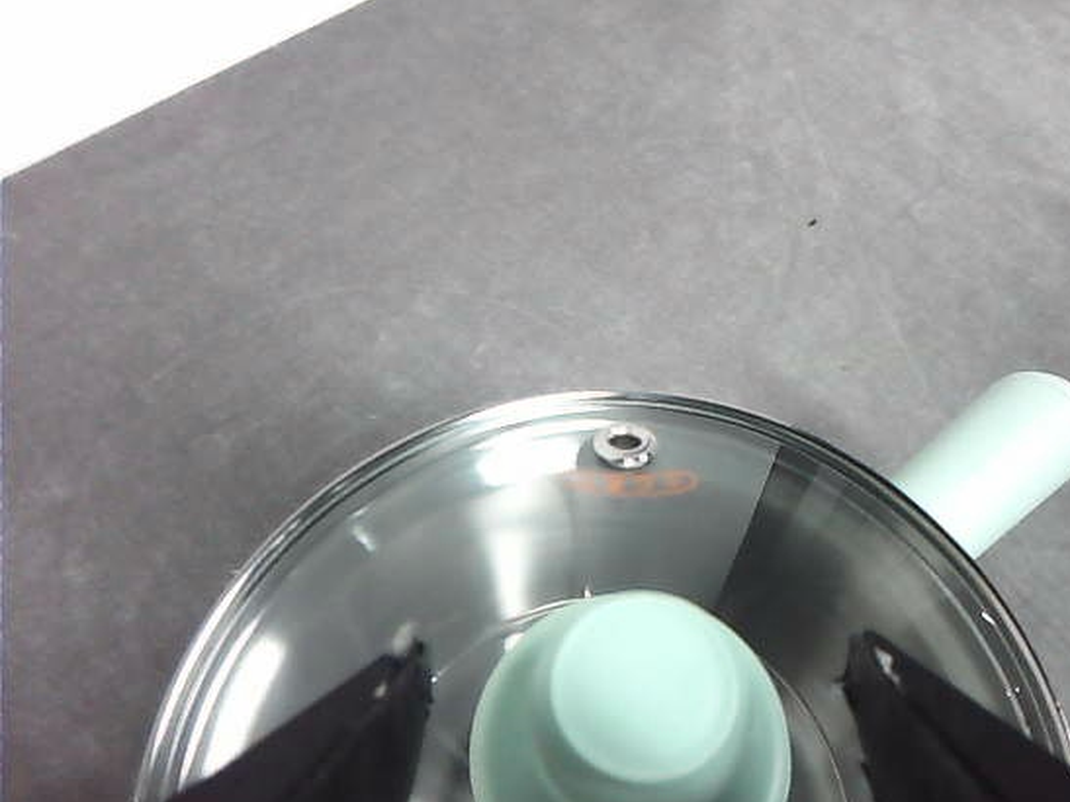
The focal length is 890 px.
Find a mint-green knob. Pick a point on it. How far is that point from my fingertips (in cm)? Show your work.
Where the fingertips would meet: pixel (647, 664), depth ≈ 12.3 cm
Mint-green knob: pixel (632, 754), depth ≈ 11.5 cm
Ahead = object depth − fingertip depth = 11.5 − 12.3 = -0.8 cm
Right of the fingertips ≈ -0.2 cm
Down from the fingertips ≈ 0.9 cm
Straight-line distance = √(ahead² + right² + down²) = √((-0.8)² + (-0.2)² + 0.9²) = 1.2 cm
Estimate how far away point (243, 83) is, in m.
0.464
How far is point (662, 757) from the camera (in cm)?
11.5
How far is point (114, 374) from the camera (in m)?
0.361
